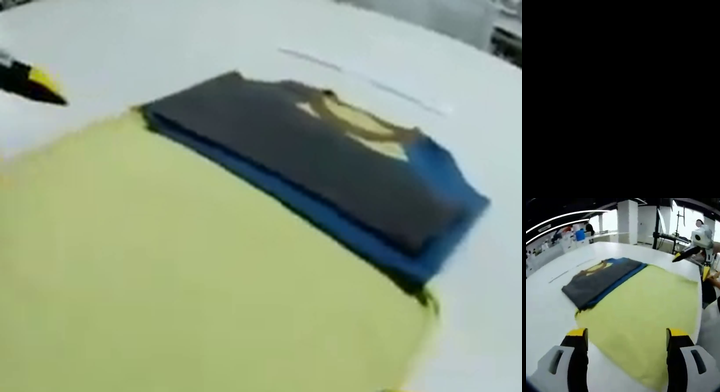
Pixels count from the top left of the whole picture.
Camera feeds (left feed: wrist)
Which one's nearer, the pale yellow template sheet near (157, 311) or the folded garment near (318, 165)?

The pale yellow template sheet is nearer.

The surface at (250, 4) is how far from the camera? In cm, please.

90.1 cm.

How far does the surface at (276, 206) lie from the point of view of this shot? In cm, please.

That's 28.2 cm.

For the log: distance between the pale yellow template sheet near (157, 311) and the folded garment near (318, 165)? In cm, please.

Just about 18.5 cm.

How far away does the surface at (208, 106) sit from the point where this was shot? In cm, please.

I'd estimate 38.9 cm.

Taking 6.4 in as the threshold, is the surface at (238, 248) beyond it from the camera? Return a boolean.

true

